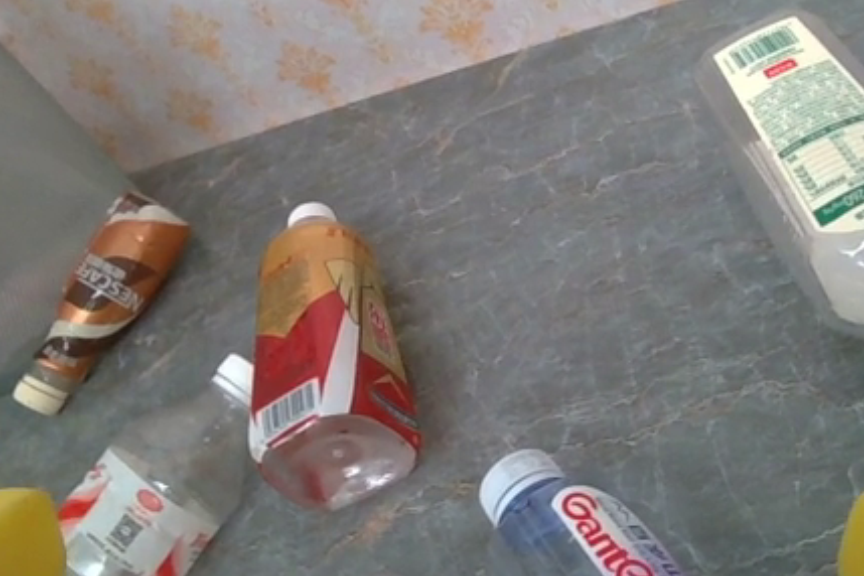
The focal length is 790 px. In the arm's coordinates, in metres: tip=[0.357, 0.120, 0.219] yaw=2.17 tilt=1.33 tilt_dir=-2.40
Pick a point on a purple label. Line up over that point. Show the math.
Purple label: pixel (617, 562)
Going straight down, the gripper lands: below the image
Error right in the image ≈ -0.028 m
Error up in the image ≈ 0.063 m
Image right, in the arm's axes = (cos(yaw), sin(yaw)) = (cos(2.17), sin(2.17)) = (-0.564, 0.826)
Image up, in the arm's axes = (-sin(yaw), cos(yaw)) = (-0.826, -0.564)
Move = error right · image right + error up · image up = -0.028 · (-0.564, 0.826) + 0.063 · (-0.826, -0.564) = (-0.036, -0.059) m
Goal = tip + move = (0.357, 0.120) + (-0.036, -0.059) = (0.321, 0.061) m
Distance to move = √((-0.036)² + (-0.059)²) = 0.069 m
Lined up before moving (within 0.02 m)? 0.069 ≥ 0.02, so no
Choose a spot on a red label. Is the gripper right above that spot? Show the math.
Red label: pixel (325, 355)
Going straight down, the gripper lands: below the image
Error right in the image ≈ -0.140 m
Error up in the image ≈ 0.176 m
Image right, in the arm's axes = (cos(yaw), sin(yaw)) = (cos(2.17), sin(2.17)) = (-0.564, 0.826)
Image up, in the arm's axes = (-sin(yaw), cos(yaw)) = (-0.826, -0.564)
Move = error right · image right + error up · image up = -0.140 · (-0.564, 0.826) + 0.176 · (-0.826, -0.564) = (-0.066, -0.215) m
Goal = tip + move = (0.357, 0.120) + (-0.066, -0.215) = (0.291, -0.095) m
Distance to move = √((-0.066)² + (-0.215)²) = 0.225 m
Lined up (within 0.02 m)? 0.225 ≥ 0.02, so no
